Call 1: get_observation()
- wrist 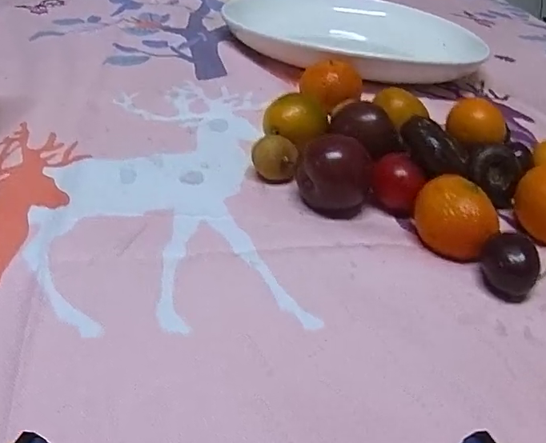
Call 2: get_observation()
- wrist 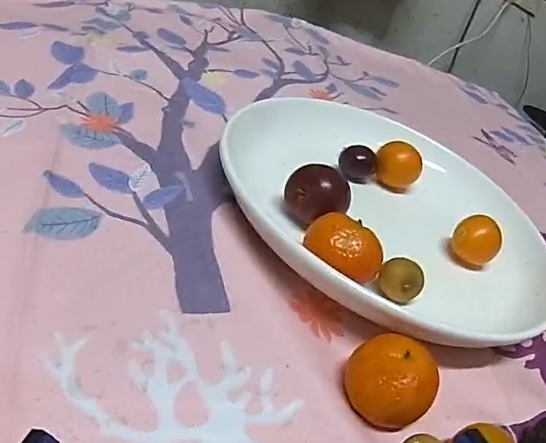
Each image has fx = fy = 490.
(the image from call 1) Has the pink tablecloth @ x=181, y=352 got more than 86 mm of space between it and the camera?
Yes
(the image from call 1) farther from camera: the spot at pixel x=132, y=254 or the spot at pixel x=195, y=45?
The spot at pixel x=195, y=45
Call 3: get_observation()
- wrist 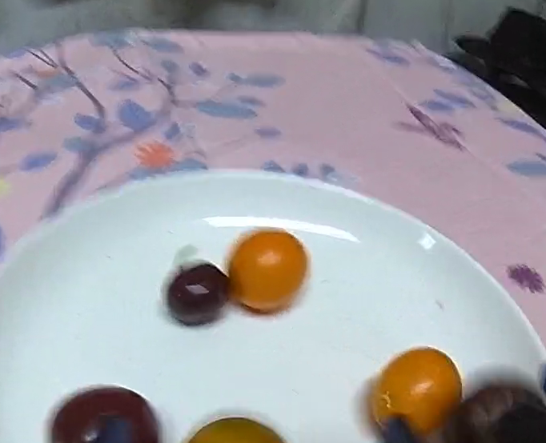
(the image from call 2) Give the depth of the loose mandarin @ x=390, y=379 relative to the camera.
200 mm
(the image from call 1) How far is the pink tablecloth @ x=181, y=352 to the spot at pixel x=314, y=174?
109 mm
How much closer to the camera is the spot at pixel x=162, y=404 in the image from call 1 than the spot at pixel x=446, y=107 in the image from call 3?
338 mm
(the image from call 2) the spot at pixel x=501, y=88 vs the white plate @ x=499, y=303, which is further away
The spot at pixel x=501, y=88
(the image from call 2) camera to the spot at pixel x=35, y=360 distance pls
179 mm
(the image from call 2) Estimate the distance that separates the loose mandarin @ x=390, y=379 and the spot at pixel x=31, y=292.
165 mm
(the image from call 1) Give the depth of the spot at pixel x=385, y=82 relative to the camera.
391 mm
